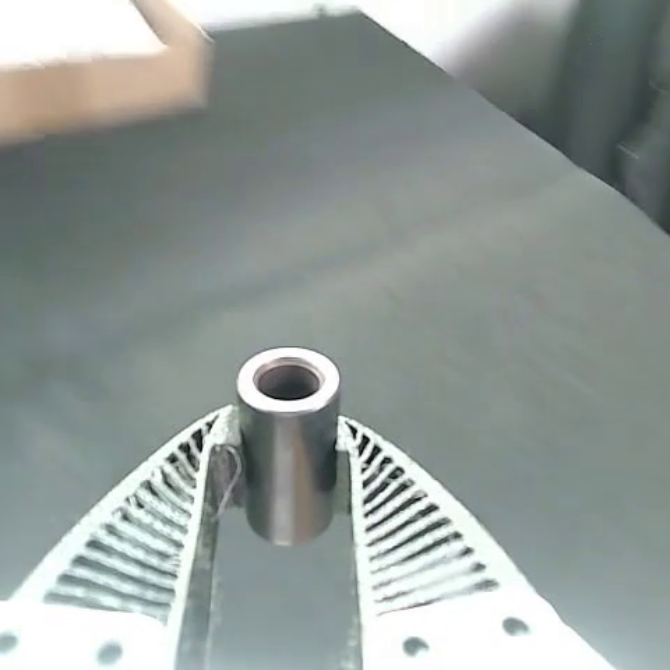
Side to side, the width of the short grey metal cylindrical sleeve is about 1.7 cm.
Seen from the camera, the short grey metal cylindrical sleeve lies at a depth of 11.7 cm.
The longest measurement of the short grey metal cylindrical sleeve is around 4.0 cm.
